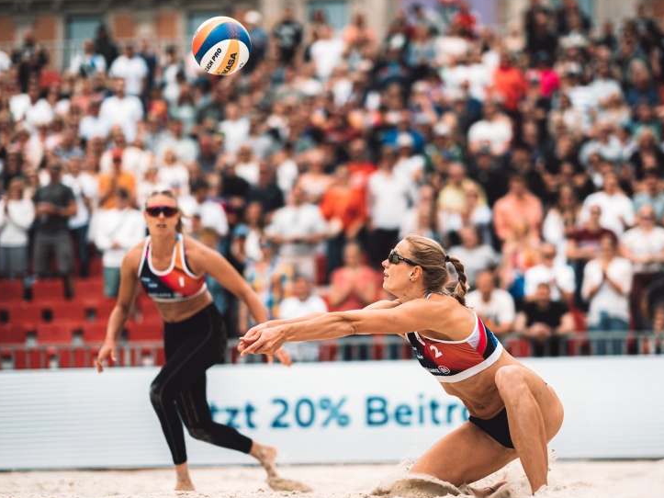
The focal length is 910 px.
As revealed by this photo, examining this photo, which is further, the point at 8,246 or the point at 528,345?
the point at 8,246

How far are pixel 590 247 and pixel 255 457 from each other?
5499 mm

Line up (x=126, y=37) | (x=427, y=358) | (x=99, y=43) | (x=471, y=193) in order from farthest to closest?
(x=126, y=37) > (x=99, y=43) > (x=471, y=193) > (x=427, y=358)

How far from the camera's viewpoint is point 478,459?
586 centimetres

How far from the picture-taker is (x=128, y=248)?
11865 mm

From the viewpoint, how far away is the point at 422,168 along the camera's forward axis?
1312cm

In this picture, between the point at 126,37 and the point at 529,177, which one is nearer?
the point at 529,177

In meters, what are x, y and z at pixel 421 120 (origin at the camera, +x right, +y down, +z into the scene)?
(1.36, -1.95, 13.82)

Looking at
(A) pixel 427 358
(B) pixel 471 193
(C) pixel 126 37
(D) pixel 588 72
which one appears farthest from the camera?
(C) pixel 126 37

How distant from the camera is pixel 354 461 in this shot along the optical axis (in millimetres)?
9781

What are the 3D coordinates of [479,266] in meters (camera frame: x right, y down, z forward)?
(1.82, 0.22, 11.14)

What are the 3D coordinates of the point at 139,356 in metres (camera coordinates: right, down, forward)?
(-2.15, 1.19, 10.26)

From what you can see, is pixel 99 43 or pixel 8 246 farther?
pixel 99 43

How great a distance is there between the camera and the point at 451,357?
561 centimetres

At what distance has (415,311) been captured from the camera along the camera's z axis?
529 centimetres

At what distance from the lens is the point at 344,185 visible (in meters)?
12.5

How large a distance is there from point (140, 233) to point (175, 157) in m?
1.98

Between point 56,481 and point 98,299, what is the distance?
3.86 m

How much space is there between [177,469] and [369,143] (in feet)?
25.2

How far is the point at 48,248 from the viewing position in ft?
40.6

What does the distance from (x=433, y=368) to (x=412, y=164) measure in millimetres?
7510

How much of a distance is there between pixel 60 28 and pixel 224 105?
17.5 meters

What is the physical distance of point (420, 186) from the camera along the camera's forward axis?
42.3 ft
